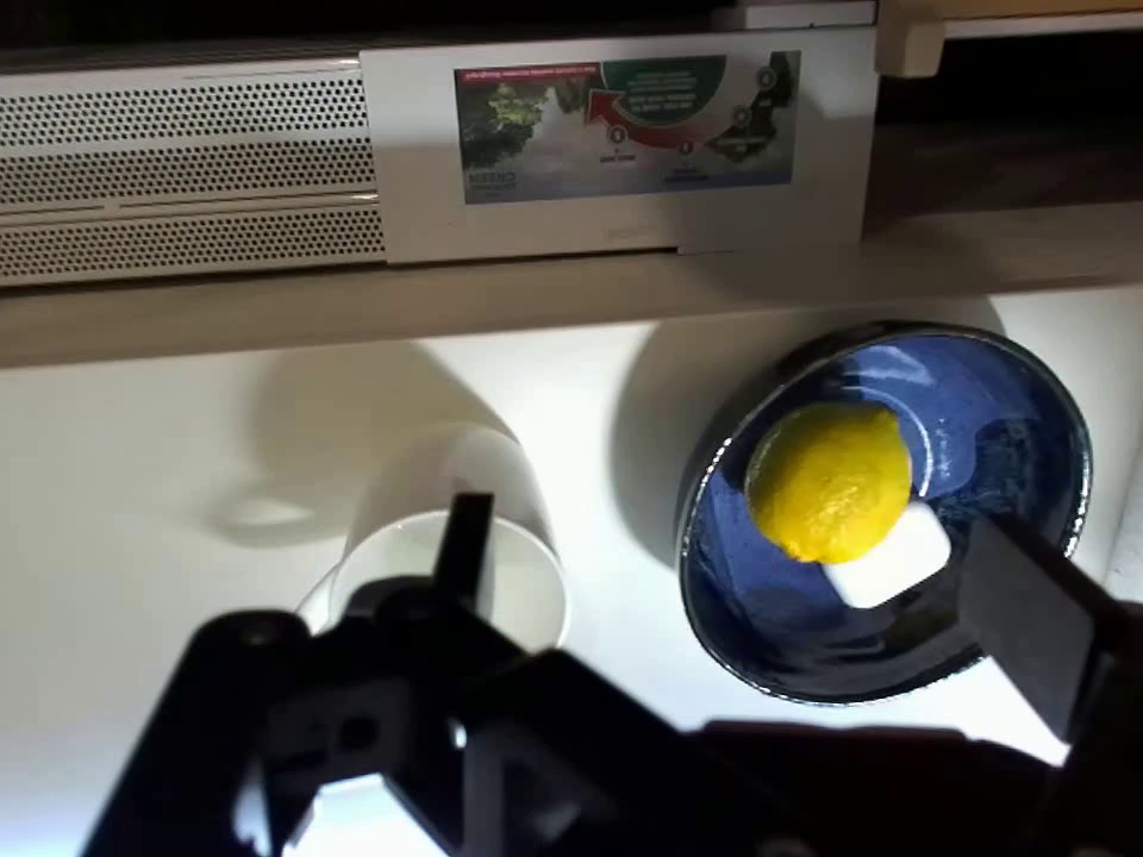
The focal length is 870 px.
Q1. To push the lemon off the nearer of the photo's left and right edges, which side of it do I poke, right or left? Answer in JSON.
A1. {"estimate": "left"}

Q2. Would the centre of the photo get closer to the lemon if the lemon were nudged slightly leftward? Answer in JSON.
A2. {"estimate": "yes"}

